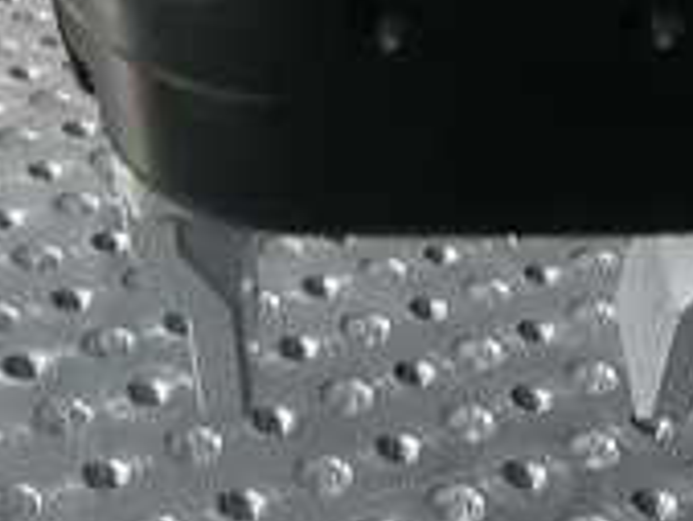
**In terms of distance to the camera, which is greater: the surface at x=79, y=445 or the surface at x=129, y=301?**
the surface at x=129, y=301

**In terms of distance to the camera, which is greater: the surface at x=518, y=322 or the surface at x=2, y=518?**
the surface at x=518, y=322

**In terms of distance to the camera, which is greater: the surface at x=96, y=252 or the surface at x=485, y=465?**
the surface at x=96, y=252

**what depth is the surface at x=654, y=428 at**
8.1 inches

